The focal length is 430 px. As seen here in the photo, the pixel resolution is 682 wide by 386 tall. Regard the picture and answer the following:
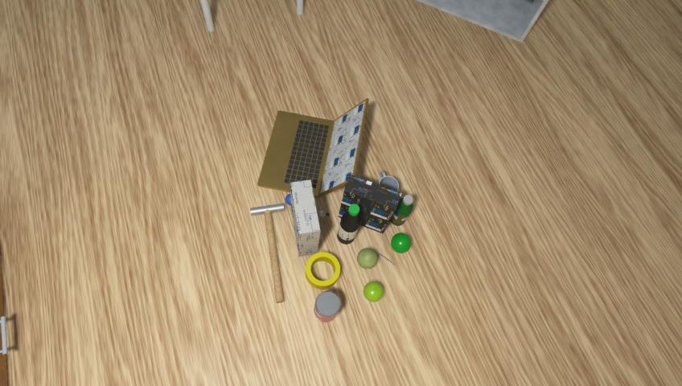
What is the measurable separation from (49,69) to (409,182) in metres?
1.399

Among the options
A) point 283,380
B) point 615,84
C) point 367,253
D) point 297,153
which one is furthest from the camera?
point 615,84

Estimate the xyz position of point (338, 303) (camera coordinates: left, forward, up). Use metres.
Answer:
(0.008, 1.221, -0.315)

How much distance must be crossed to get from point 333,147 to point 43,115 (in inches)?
40.50

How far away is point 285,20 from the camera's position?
5.937ft

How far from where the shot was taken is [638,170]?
1.650 metres

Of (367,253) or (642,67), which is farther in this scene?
(642,67)

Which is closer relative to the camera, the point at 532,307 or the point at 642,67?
the point at 532,307

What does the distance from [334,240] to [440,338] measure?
17.54 inches

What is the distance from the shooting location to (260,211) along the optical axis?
1.409 m

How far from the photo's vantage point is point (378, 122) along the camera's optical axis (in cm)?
163.3

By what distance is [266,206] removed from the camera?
4.655ft

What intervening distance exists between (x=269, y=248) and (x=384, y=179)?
1.460ft

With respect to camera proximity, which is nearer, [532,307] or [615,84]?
[532,307]

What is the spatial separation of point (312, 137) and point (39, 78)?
1.028m

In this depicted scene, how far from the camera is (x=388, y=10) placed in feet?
6.203

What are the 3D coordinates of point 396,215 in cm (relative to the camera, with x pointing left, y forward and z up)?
(-18.0, 139.7, -7.2)

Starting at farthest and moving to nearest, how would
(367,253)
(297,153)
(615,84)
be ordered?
(615,84), (297,153), (367,253)

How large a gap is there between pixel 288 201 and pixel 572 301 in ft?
3.245

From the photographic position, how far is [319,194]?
146.1cm

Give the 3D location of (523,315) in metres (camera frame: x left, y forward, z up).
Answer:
(-0.582, 1.368, -0.392)

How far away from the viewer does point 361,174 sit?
1530 millimetres

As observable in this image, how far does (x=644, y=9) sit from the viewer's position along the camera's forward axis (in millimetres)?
2056
